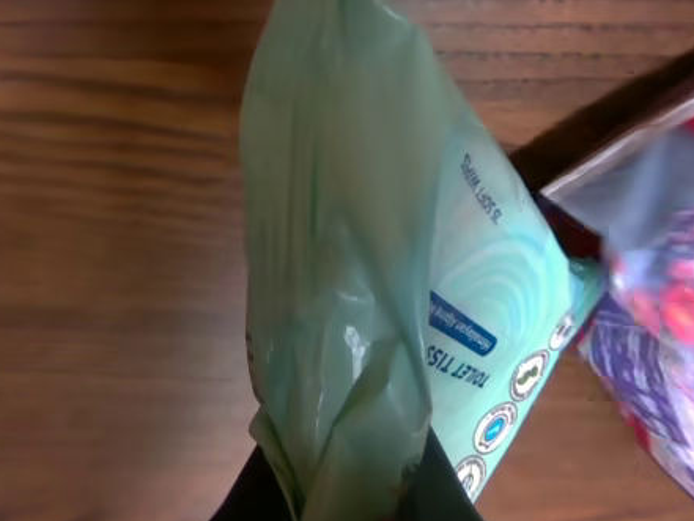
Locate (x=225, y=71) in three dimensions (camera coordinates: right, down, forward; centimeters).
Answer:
(-3.1, -4.8, 13.0)

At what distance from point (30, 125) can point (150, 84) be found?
0.110ft

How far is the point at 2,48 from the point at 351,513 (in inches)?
5.26

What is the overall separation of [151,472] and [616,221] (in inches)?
6.84

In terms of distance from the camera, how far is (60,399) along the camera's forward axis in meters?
0.17

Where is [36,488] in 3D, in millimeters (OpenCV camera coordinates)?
(-114, 84, 184)

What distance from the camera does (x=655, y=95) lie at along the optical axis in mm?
143

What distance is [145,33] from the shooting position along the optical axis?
0.407 feet

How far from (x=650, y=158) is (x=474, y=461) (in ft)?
0.26

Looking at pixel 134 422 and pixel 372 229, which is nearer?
pixel 372 229

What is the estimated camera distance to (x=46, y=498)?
187 millimetres

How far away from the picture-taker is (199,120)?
0.13 metres

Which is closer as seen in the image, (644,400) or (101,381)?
(644,400)

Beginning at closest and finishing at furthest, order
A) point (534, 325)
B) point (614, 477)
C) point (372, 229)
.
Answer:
point (372, 229) < point (534, 325) < point (614, 477)

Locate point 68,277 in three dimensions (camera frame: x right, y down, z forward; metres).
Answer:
(-0.083, 0.005, 0.150)

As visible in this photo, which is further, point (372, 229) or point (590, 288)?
point (590, 288)

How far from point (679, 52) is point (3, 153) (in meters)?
0.18

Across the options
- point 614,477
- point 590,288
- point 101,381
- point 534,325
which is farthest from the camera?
point 614,477

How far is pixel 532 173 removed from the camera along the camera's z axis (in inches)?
5.90

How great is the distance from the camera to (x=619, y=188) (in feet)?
0.39

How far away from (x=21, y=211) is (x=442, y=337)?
0.396 feet

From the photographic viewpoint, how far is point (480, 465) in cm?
11.7

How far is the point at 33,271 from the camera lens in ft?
0.48
